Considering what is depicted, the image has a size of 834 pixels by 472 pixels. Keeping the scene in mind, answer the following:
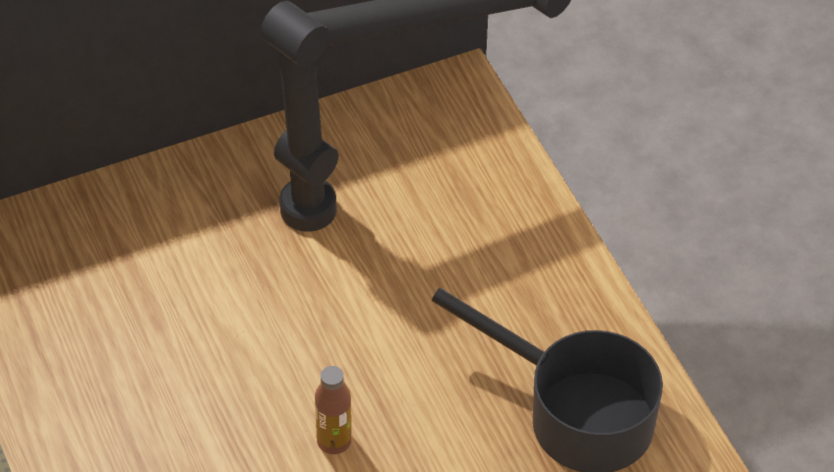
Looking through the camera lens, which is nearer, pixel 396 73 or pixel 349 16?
pixel 349 16

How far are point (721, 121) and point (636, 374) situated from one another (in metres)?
1.401

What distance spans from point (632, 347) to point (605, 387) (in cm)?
8.7

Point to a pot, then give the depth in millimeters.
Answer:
[583,392], 3186 millimeters

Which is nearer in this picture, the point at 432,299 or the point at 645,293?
the point at 432,299

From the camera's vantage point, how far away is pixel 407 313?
327.4 centimetres

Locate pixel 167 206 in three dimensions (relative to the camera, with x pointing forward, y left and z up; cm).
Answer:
(339.3, 36.2, 4.2)

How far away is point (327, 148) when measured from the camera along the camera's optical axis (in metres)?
3.262

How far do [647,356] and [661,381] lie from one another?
4.6cm

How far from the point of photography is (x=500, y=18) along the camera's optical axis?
464.5 cm

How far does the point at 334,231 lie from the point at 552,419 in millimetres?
495

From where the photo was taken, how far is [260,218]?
3380mm

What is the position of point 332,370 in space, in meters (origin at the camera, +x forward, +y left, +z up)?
(3.028, 0.109, -0.174)

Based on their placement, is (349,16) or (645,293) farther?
(645,293)

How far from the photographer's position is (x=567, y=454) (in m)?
3.089

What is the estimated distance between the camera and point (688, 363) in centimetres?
411.2

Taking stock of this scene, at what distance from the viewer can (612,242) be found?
168.65 inches

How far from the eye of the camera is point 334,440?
10.160 ft
